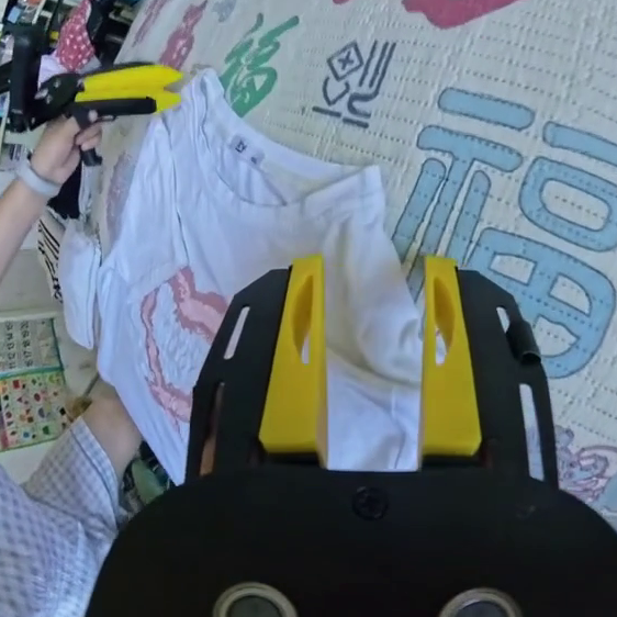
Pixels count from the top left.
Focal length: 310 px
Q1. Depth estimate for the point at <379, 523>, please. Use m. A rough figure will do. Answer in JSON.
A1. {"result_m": 0.05}

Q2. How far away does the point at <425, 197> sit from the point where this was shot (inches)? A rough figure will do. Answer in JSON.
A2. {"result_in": 6}

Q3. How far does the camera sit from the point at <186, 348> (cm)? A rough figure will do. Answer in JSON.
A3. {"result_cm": 35}

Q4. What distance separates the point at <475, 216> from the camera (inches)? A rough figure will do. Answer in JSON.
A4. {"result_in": 6}

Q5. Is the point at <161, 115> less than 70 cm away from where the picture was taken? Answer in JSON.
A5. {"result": true}

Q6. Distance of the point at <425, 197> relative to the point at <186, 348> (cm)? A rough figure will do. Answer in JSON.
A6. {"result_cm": 30}

